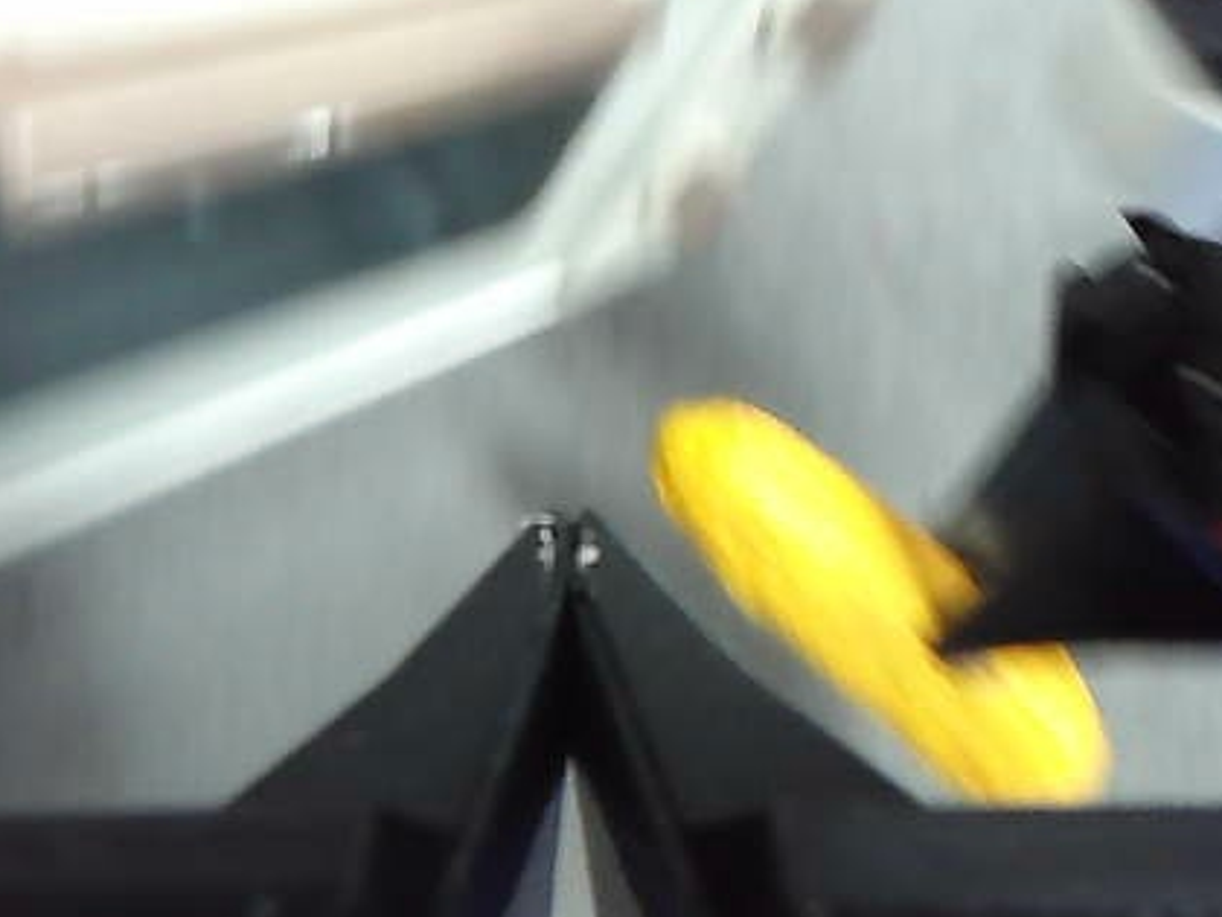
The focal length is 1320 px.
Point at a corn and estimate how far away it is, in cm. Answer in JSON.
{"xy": [836, 566], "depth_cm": 28.5}
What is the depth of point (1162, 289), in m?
0.263
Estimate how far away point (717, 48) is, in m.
0.362
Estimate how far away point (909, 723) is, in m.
0.284
